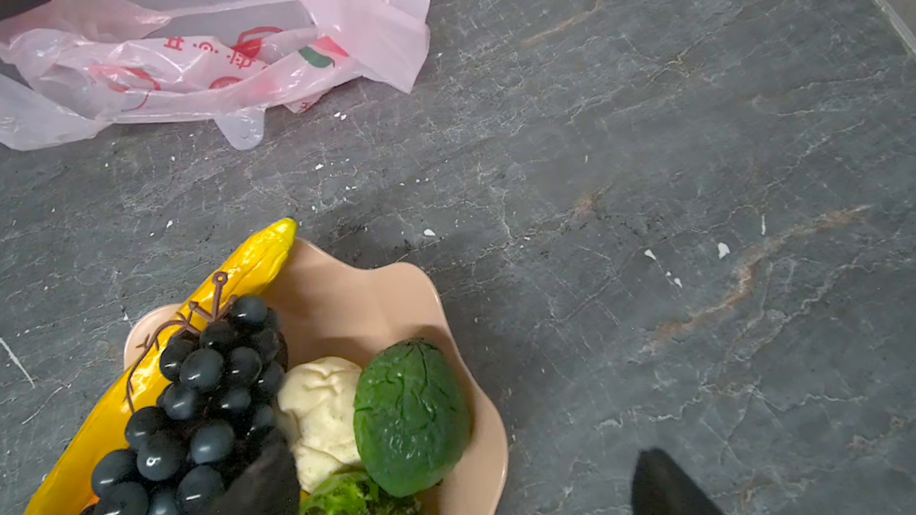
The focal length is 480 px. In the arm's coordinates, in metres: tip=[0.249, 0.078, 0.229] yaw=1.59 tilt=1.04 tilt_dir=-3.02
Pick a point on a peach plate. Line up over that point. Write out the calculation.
Peach plate: at (349, 310)
Where the gripper would land: (529, 501)
Error right in the picture ≈ -0.107 m
Error up in the picture ≈ 0.102 m
Picture right, in the arm's axes = (cos(yaw), sin(yaw)) = (cos(1.59), sin(1.59)) = (-0.019, 1.000)
Picture up, in the arm's axes = (-sin(yaw), cos(yaw)) = (-1.000, -0.019)
Move = error right × picture right + error up × picture up = -0.107 × (-0.019, 1.000) + 0.102 × (-1.000, -0.019) = (-0.100, -0.109) m
Goal = tip + move = (0.249, 0.078) + (-0.100, -0.109) = (0.149, -0.031) m
Length of the move = √((-0.100)² + (-0.109)²) = 0.148 m
Already lined up (within 0.02 m)? 0.148 ≥ 0.02, so no
